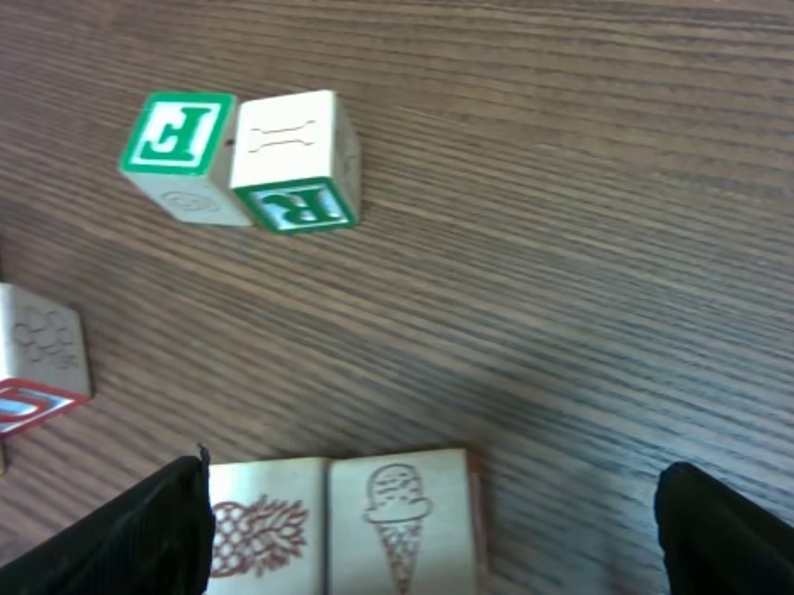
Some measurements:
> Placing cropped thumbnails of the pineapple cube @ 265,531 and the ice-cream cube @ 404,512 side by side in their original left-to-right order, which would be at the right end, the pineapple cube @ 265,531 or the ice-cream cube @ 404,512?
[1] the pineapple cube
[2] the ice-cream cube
2
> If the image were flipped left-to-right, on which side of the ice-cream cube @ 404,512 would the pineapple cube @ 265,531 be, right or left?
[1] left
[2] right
2
